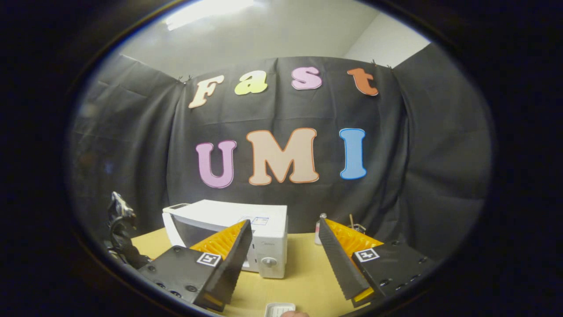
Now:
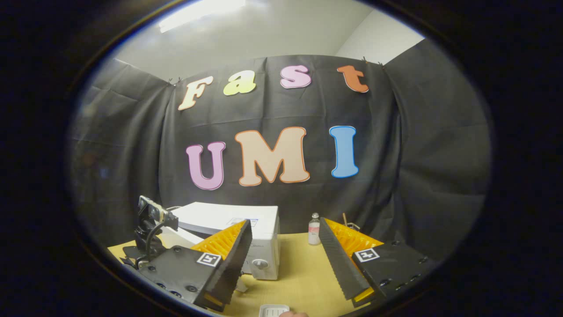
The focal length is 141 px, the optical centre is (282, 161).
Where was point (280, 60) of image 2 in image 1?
[291, 61]
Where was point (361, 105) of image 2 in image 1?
[371, 108]
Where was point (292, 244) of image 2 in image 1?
[299, 243]
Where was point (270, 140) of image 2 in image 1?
[281, 140]
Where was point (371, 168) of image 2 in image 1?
[379, 171]
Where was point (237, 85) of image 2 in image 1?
[249, 85]
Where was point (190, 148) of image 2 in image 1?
[200, 146]
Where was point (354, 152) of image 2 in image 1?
[362, 155]
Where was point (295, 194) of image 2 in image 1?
[305, 194]
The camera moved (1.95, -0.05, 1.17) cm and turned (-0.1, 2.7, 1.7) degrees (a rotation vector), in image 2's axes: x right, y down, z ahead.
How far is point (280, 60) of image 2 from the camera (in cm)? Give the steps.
In image 1: (291, 61)
Lens distortion: too large to triangulate
Depth ≈ 78.6 cm
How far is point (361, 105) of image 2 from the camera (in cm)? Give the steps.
In image 1: (371, 108)
Lens distortion: too large to triangulate
Depth ≈ 70.0 cm
